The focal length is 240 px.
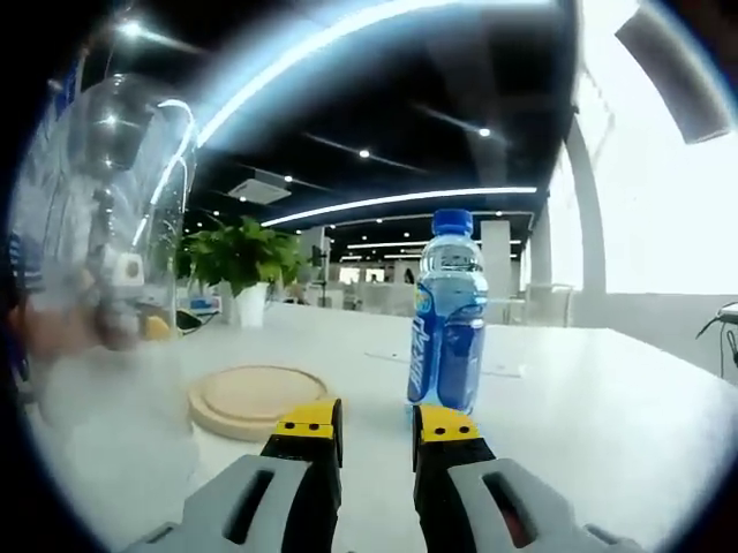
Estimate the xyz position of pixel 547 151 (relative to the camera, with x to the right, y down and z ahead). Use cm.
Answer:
(238.0, -187.2, 244.5)

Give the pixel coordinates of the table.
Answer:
[600,403]

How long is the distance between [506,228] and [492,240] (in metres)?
0.43

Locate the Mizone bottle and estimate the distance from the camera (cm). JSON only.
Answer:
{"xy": [447, 311], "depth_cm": 19.4}

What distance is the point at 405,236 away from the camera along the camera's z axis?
5.03 meters

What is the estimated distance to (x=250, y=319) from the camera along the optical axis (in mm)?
652

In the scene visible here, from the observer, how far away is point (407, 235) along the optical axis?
197.86 inches

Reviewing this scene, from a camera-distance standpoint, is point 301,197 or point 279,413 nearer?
point 279,413

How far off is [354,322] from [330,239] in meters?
4.58

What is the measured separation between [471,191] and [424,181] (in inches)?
32.08

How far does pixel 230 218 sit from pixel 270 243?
538.9 centimetres

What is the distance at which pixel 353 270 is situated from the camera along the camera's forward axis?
506.7 centimetres

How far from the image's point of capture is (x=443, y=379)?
19.5cm

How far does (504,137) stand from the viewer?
242.3cm

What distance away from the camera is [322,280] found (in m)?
4.45

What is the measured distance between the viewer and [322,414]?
86 millimetres

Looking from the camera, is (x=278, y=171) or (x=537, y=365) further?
(x=278, y=171)

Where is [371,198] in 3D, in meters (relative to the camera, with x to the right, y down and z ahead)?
(-0.115, -1.550, 4.246)

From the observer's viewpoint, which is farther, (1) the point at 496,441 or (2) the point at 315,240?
(2) the point at 315,240
